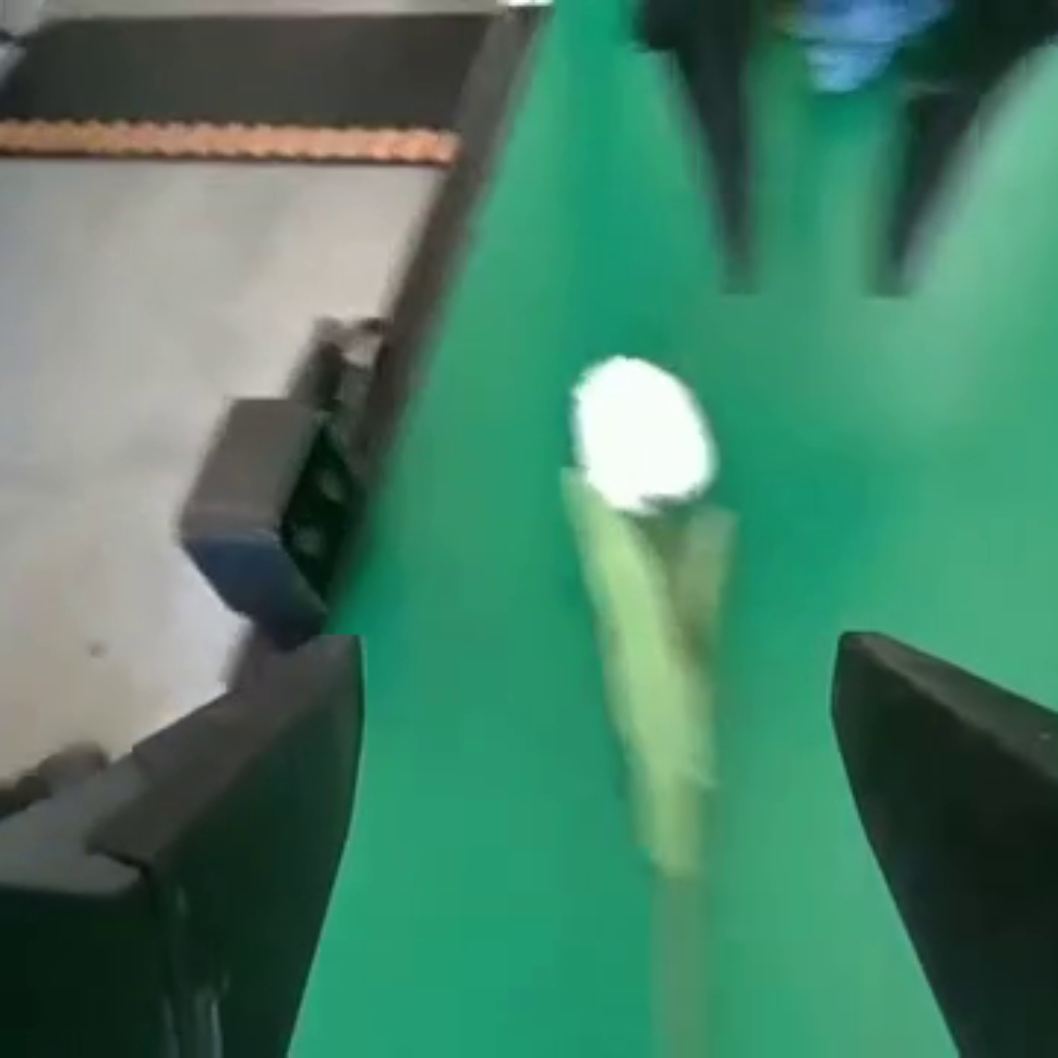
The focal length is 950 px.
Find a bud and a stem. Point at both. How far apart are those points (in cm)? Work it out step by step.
Bud: pixel (642, 430), depth ≈ 27.3 cm
Stem: pixel (656, 692), depth ≈ 25.0 cm
Gap across the image ≈ 7.1 cm
Depth gap = 27.3 − 25.0 = 2.3 cm
Total distance = √(gap across the image² + depth gap²) = √(7.1² + 2.3²) = 7.5 cm
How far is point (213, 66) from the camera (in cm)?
219.4
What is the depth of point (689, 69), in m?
0.242
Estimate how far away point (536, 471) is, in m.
0.316
